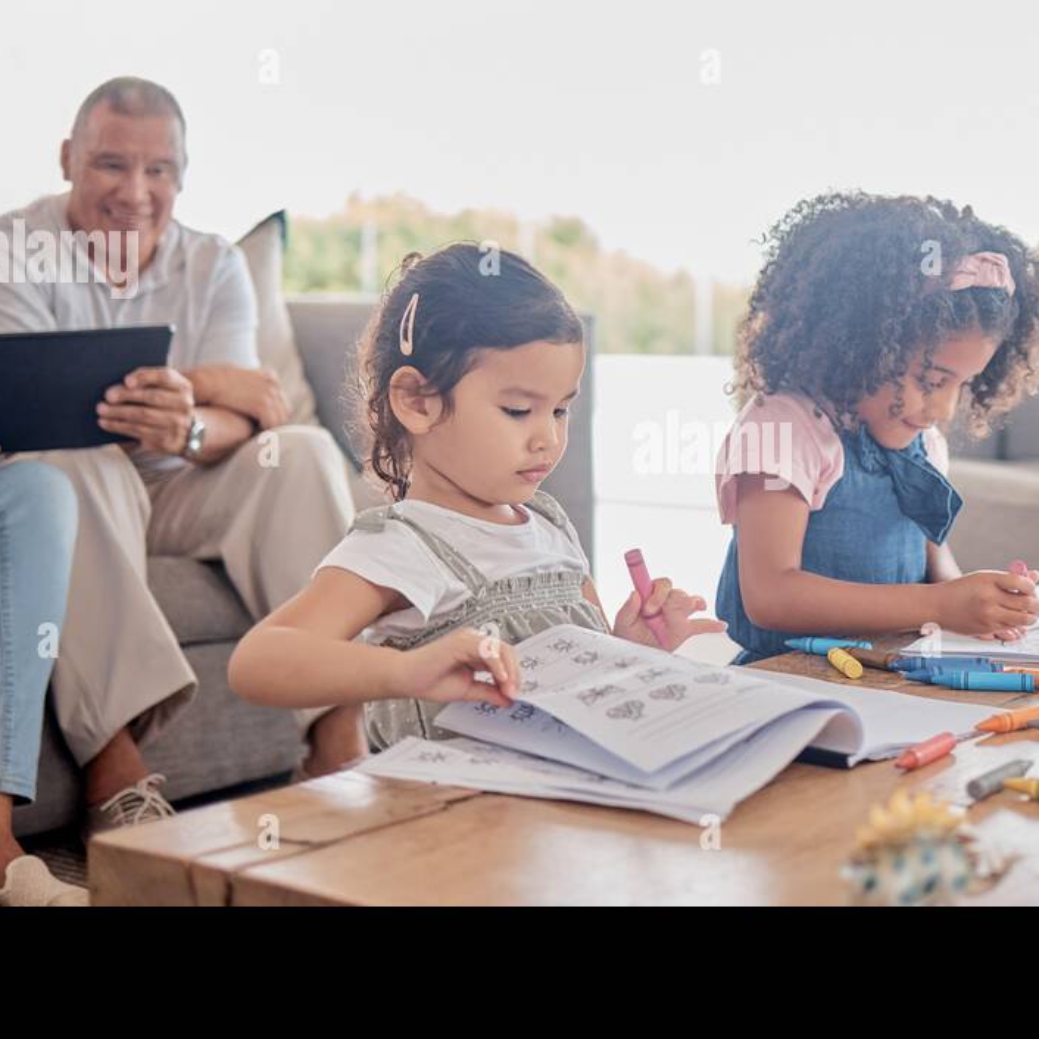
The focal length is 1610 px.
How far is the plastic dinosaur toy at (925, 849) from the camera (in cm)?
69.7
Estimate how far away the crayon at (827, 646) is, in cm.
135.4
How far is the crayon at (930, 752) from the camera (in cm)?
96.7
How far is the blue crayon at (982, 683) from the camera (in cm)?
119.1
